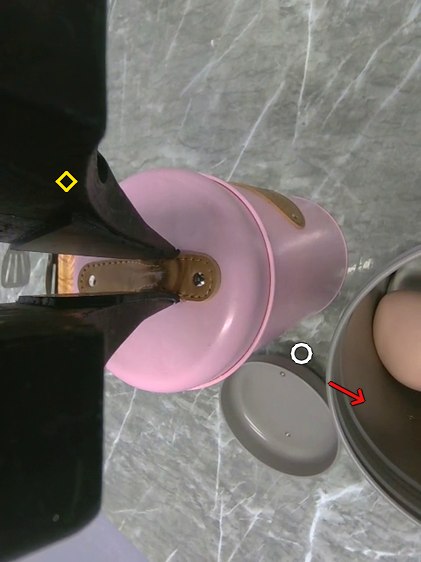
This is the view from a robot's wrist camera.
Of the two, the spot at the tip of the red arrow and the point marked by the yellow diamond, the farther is the spot at the tip of the red arrow.
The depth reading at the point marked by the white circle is 0.302 meters.
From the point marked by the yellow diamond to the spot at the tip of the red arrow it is 0.159 meters.
